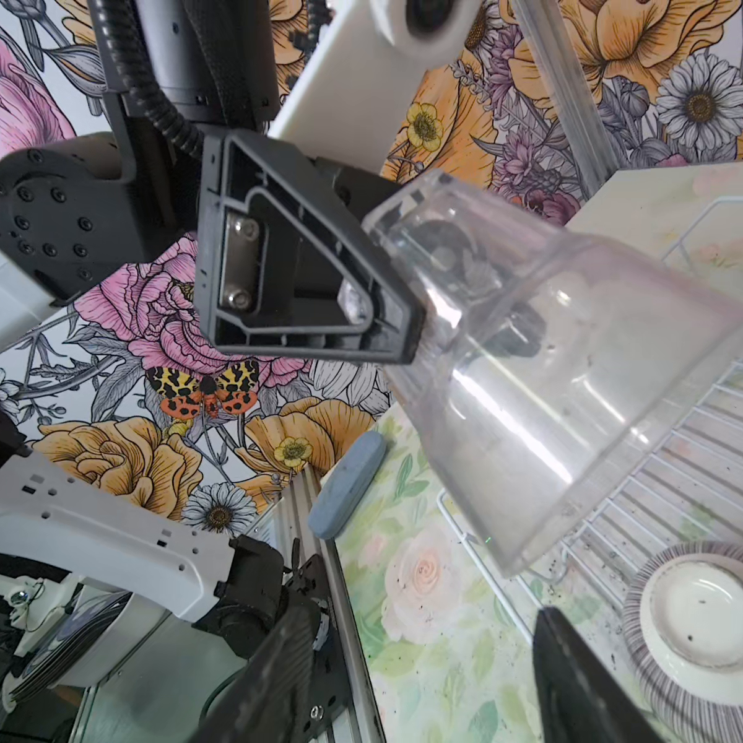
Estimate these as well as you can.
Question: The gripper needs to line up with the ribbed bowl at (740, 636); what side-to-side move does that take? Measure in cm.
Answer: About 15.5 cm right, I think.

Question: How far ahead of your fingertips is the ribbed bowl at (740, 636), counting only the way the gripper faces? Measure in cm.
Answer: Looks like 6.6 cm.

